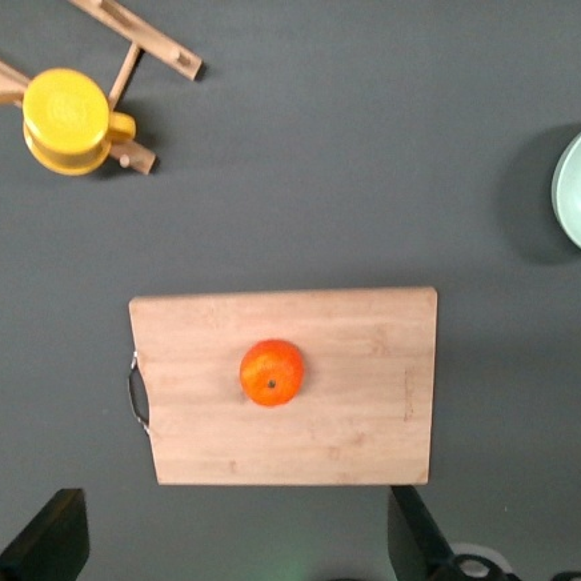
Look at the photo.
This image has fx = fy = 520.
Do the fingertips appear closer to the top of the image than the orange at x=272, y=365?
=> No
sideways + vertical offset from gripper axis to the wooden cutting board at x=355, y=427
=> Right 10.5 cm, down 9.2 cm
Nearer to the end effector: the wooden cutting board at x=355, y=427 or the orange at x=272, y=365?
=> The orange
